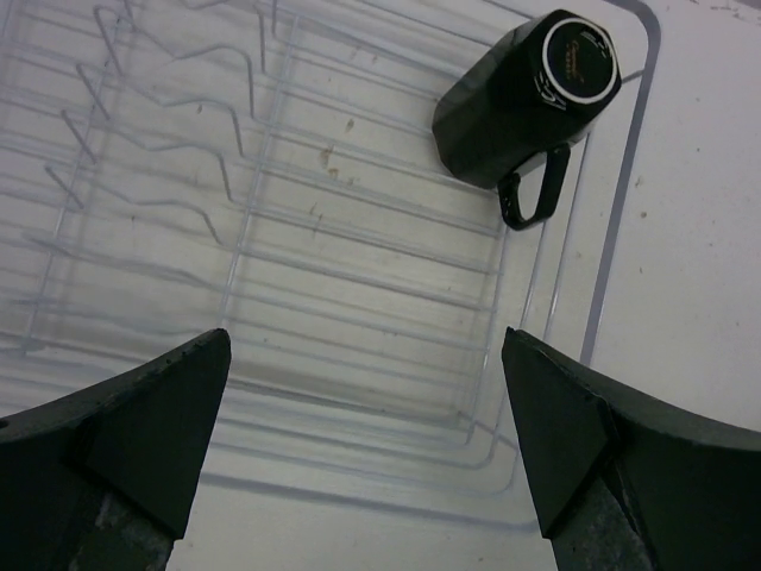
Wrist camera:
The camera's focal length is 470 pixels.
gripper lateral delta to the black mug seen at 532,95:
0.086 m to the right
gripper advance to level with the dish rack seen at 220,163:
0.207 m
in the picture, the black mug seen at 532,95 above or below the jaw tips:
above
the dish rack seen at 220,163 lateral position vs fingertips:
0.110 m to the left
